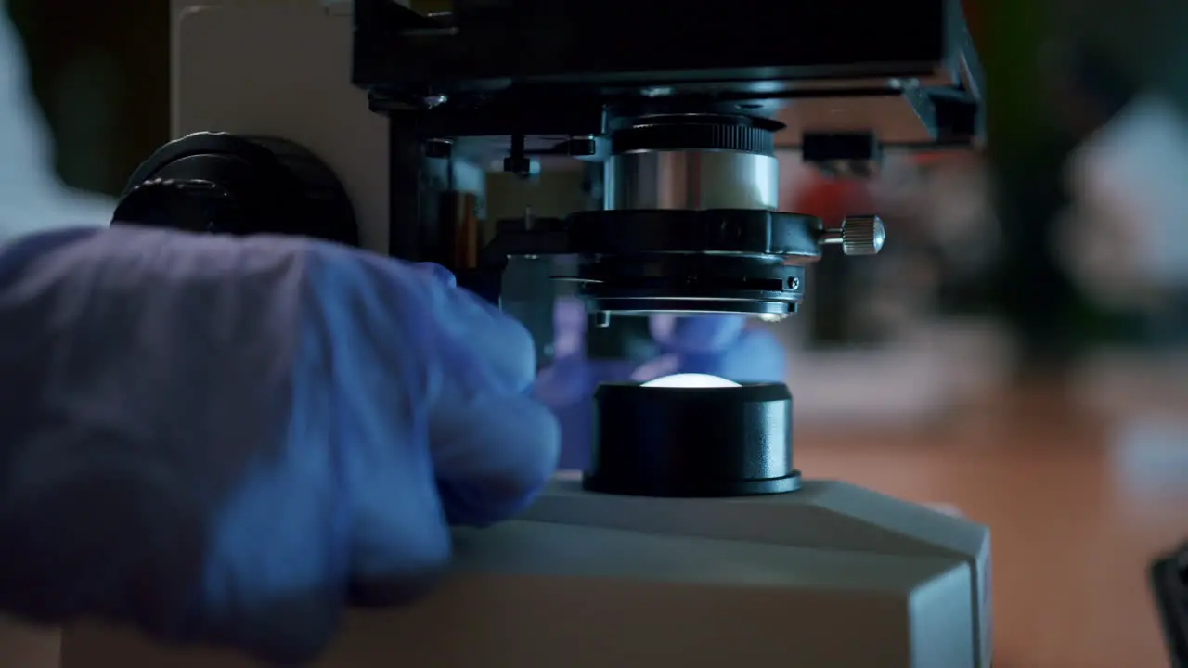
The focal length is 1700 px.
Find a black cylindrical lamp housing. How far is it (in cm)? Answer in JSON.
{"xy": [691, 440], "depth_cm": 42.7}
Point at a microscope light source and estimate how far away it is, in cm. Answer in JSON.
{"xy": [690, 380], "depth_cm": 44.6}
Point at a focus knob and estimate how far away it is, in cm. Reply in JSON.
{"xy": [238, 189], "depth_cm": 44.3}
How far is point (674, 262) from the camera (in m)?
0.42
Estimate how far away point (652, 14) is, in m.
0.40
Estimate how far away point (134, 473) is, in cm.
33.9
